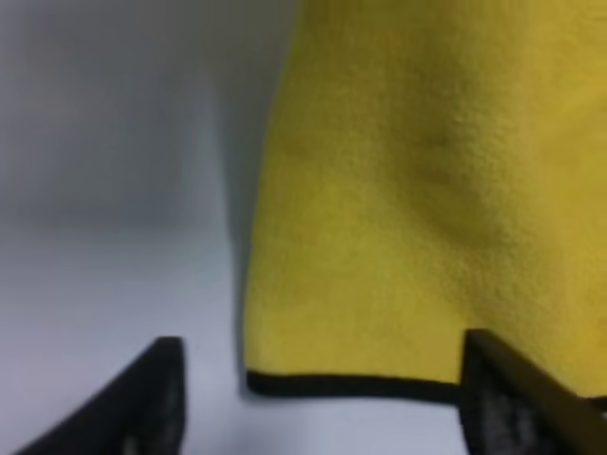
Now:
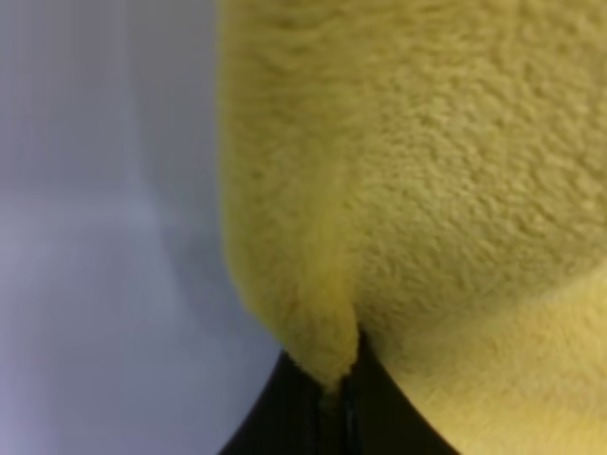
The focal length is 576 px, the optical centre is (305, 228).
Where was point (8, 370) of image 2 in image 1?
[88, 309]
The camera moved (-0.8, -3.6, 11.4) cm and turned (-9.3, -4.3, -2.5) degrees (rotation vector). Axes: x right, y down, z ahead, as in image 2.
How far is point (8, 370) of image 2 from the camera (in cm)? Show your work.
Same point in image 1: (88, 309)
Lens distortion: small
With the camera's turn undone = (88, 309) rotated by (9.3, 4.3, 2.5) degrees = (137, 206)
Disparity in y = 206 − 370 = -164 px
Pixels from centre = 206 − 228 = -22 px
Depth = (focal length × move down − pixels from centre × move ahead) ÷ disparity = (576 × (-3.6) − (-22) × 11.4) ÷ (-164) = (-2073.6 − (-250.8)) ÷ (-164) = -1822.8 ÷ (-164) = 11.1 cm
